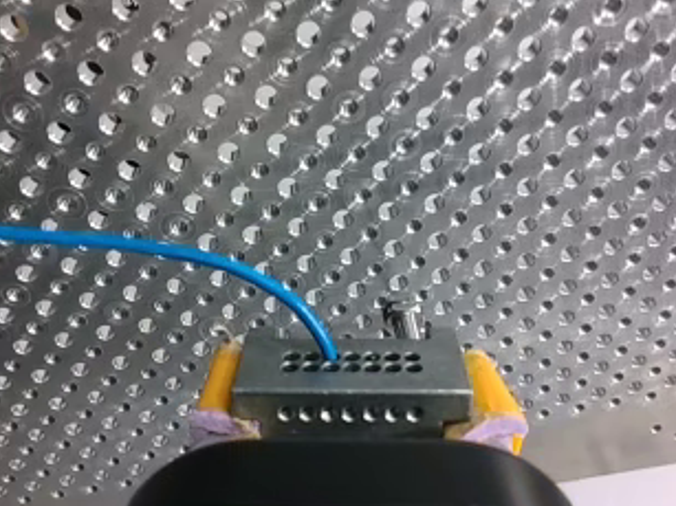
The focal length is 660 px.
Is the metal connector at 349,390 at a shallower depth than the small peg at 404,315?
Yep
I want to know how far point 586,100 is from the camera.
264 mm
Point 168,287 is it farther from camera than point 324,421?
Yep
